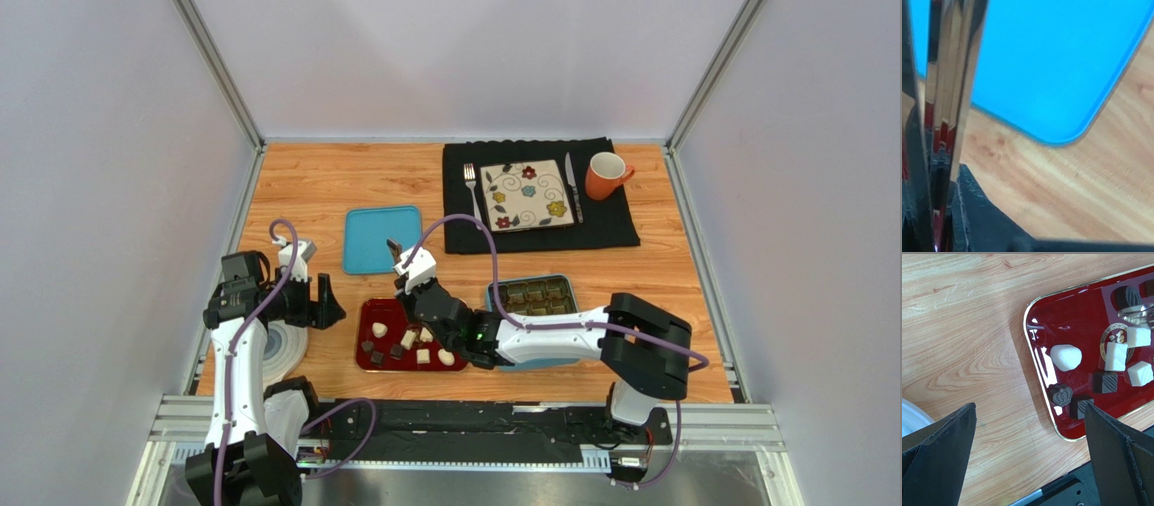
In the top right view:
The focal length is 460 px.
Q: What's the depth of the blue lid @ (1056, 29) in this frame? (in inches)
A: Approximately 14.0 in.
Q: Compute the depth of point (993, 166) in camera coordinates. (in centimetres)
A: Approximately 30.2 cm.
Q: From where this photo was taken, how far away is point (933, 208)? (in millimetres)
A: Approximately 102 mm.
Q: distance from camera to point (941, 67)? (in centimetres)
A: Approximately 8.5 cm.
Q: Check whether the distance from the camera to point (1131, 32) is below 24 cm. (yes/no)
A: No.
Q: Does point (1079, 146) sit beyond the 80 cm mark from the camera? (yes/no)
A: No.
